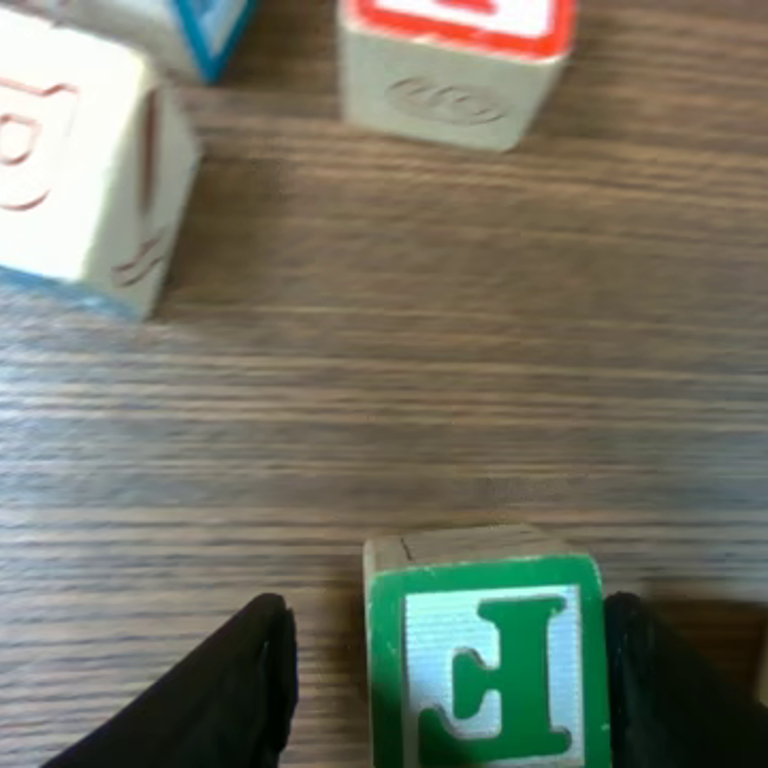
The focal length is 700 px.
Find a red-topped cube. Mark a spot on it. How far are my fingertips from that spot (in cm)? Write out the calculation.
Where the fingertips would meet: at (447, 630), depth ~ 9.5 cm
Red-topped cube: at (453, 62), depth ~ 9.7 cm
Forward = object depth - fingertip depth = 9.7 - 9.5 = 0.2 cm
Right of the fingertips ~ 0.1 cm
Down from the fingertips ~ -7.9 cm
Distance = sqrt(forward**2 + right**2 + down**2) = sqrt(0.2**2 + 0.1**2 + (-7.9)**2) = 7.9 cm
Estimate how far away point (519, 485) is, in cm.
12.0
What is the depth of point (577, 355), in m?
0.123
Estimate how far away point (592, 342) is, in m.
0.123
